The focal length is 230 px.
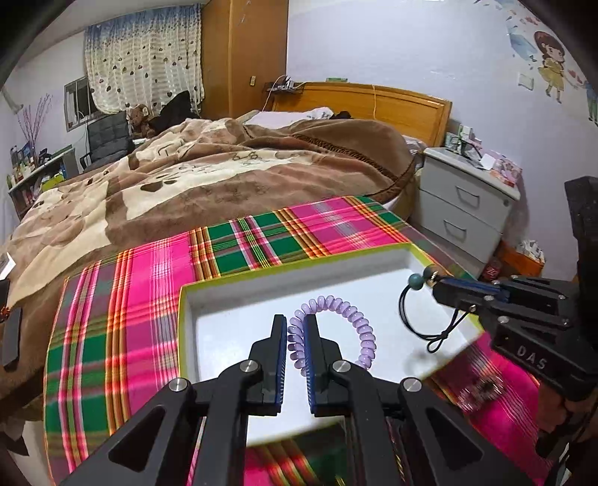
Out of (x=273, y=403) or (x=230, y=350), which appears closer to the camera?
(x=273, y=403)

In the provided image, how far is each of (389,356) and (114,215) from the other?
0.709 meters

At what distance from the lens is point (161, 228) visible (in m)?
0.449

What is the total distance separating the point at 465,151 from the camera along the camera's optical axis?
27.99 inches

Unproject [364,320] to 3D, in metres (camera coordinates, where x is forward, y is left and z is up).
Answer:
(0.127, -0.040, -0.034)

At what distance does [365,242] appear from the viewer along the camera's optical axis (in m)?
0.330

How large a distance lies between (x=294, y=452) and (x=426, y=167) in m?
0.916

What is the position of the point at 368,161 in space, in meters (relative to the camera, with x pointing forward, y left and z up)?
(0.756, -0.265, 0.367)

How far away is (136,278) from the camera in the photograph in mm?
253

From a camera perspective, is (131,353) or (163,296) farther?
(163,296)

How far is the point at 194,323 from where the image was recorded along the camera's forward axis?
208 mm

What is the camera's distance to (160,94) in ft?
5.216

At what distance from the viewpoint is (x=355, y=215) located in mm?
391

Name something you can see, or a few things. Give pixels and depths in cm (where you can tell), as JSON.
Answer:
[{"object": "brown blanket", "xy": [224, 168], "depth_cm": 70.4}, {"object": "cord tie", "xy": [415, 282]}, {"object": "yellow-green box", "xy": [224, 288], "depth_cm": 22.3}, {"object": "grey nightstand", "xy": [464, 209], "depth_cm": 66.8}, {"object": "purple spiral hair tie", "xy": [359, 318]}]

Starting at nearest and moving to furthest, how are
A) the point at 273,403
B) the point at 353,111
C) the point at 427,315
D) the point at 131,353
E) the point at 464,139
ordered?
the point at 273,403, the point at 131,353, the point at 427,315, the point at 464,139, the point at 353,111

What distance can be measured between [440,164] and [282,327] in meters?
0.866

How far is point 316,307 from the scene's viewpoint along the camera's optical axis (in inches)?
5.46
